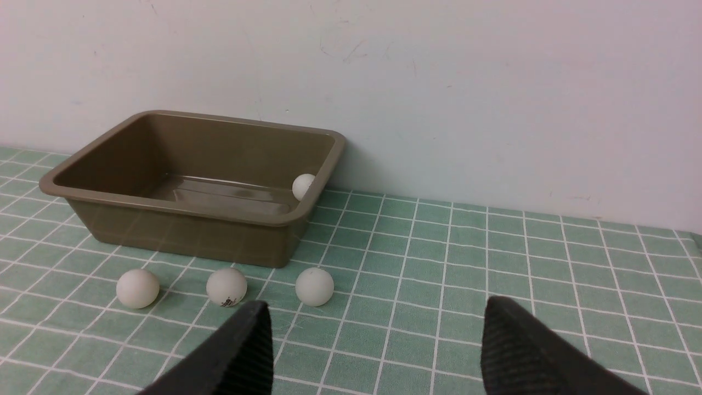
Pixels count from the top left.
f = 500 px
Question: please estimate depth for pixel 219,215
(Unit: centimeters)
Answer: About 50.4cm from the camera.

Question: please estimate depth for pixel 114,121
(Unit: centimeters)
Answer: About 74.2cm from the camera.

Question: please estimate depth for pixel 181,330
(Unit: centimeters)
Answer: About 49.3cm from the camera.

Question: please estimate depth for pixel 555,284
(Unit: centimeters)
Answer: About 56.4cm from the camera.

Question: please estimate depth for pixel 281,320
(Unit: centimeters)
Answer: About 50.7cm from the camera.

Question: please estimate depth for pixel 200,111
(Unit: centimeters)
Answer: About 70.4cm from the camera.

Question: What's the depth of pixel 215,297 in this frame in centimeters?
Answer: 50.5cm or so.

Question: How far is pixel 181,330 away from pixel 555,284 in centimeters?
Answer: roughly 40.5cm

